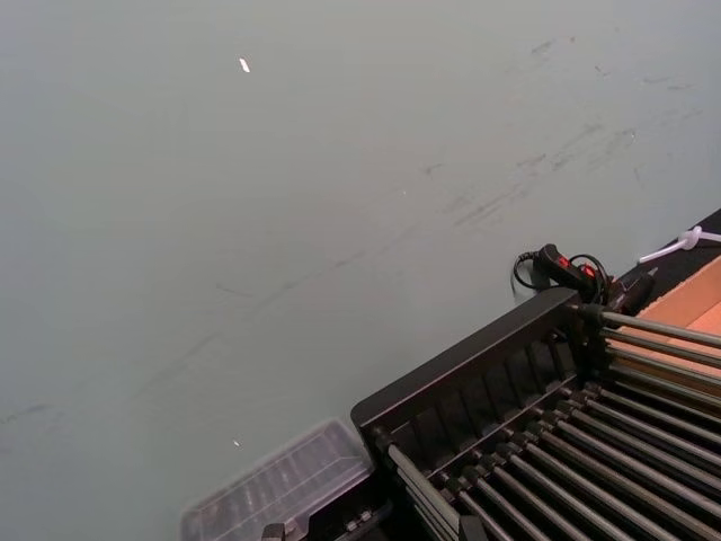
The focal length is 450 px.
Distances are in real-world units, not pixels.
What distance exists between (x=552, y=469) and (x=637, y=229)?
36.7 cm

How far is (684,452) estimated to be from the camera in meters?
0.307

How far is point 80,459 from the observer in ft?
1.281

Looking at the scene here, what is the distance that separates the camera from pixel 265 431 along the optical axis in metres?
0.438

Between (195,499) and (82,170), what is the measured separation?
315mm

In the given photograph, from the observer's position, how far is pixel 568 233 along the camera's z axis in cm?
52.7

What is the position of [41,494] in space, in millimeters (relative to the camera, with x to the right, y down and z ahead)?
(-283, 196, 387)

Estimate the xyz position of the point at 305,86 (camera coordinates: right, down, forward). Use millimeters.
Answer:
(-49, -155, 373)

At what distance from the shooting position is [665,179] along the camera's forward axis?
569 mm

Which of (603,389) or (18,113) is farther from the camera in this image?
(603,389)

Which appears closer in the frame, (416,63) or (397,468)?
(397,468)

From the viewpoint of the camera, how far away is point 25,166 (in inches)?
12.92

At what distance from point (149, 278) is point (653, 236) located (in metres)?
0.600

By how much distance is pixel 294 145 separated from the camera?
1.263 ft

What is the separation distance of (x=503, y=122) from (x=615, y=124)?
16.4cm

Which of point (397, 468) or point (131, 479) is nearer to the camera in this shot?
point (397, 468)

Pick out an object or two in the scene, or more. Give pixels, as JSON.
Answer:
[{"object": "clear plastic case", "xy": [283, 488]}]

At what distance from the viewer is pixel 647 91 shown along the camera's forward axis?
52.9 cm
